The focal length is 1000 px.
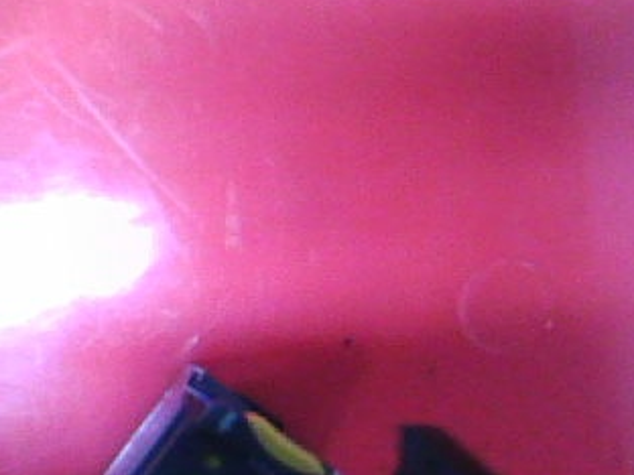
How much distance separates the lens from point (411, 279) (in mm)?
176

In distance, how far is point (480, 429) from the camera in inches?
7.04

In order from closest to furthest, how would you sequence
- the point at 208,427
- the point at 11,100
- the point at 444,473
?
the point at 444,473
the point at 208,427
the point at 11,100

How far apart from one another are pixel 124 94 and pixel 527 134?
69 mm

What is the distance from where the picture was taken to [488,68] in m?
0.175

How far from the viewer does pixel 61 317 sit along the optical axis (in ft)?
0.554

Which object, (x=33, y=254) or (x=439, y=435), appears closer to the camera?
(x=439, y=435)

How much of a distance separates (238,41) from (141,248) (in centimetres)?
3.9

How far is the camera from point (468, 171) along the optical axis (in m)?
0.176

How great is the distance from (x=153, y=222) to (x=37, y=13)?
0.133ft

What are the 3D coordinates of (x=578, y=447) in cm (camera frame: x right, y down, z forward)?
(4.4, 3.6, 18.1)

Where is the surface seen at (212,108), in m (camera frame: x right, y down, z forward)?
(-0.018, -0.022, 0.171)

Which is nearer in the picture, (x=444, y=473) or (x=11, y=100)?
(x=444, y=473)

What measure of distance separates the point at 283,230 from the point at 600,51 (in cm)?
6.1

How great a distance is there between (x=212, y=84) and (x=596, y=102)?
0.065 metres

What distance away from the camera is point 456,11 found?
17.4cm

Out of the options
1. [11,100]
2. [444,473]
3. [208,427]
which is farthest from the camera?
[11,100]

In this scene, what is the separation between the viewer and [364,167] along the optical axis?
174mm

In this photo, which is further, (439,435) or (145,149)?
(145,149)

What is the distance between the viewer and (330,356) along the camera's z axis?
6.88 inches

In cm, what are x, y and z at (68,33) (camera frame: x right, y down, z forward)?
(-4.2, -3.5, 16.7)

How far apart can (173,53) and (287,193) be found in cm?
3.1

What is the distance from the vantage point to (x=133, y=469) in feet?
0.478
